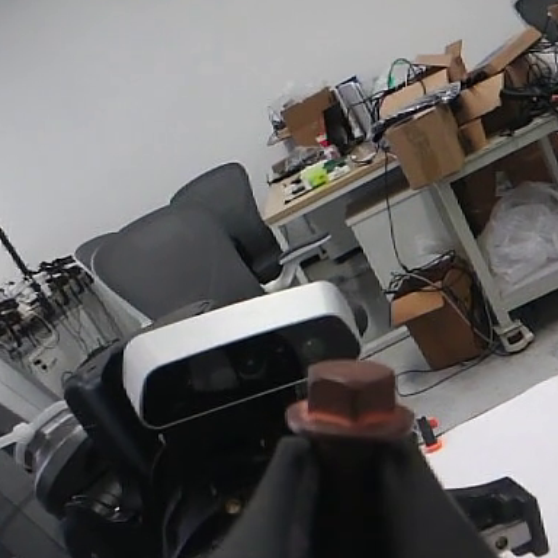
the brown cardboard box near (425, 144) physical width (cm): 19.5
